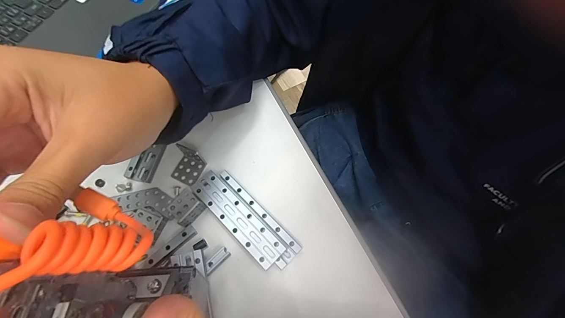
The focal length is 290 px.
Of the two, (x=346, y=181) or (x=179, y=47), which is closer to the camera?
(x=179, y=47)

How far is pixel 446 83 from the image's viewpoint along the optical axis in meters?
0.234

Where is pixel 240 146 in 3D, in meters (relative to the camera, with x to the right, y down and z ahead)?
(-0.040, -0.012, 0.279)

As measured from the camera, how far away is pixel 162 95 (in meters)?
0.168

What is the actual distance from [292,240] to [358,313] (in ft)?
0.235

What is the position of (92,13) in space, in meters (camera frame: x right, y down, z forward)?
(-0.236, -0.180, 0.360)

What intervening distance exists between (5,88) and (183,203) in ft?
0.522

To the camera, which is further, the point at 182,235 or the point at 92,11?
the point at 92,11

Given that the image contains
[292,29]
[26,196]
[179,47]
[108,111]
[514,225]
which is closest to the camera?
[26,196]

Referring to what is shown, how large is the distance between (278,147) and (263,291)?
12.5cm

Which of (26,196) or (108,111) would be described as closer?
(26,196)

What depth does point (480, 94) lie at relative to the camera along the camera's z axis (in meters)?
0.214

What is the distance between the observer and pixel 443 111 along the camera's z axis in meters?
0.243

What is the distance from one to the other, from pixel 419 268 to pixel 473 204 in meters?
0.142

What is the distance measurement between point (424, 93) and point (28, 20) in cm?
44.3

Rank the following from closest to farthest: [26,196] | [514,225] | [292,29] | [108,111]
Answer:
[26,196] → [108,111] → [514,225] → [292,29]

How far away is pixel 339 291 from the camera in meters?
0.225

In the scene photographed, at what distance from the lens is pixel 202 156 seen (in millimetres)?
274

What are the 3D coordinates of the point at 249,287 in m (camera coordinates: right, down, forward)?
(-0.026, 0.101, 0.229)

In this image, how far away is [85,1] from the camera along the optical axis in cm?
35.2

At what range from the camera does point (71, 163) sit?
0.395 feet

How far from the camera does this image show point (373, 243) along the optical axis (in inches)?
15.34

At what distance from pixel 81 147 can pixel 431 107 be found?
0.253m
